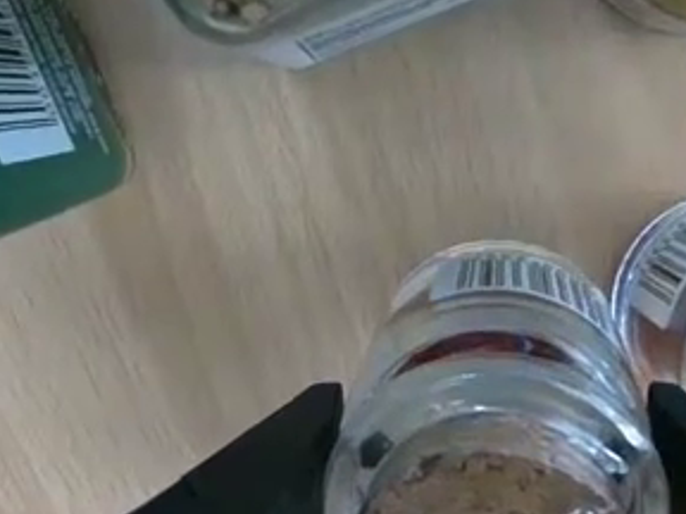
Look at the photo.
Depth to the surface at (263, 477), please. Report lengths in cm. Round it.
8 cm

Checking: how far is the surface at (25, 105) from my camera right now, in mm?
108 mm

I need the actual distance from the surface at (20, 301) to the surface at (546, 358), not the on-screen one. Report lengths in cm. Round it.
10 cm

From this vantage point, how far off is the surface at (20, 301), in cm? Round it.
15 cm

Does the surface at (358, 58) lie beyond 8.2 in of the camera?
No

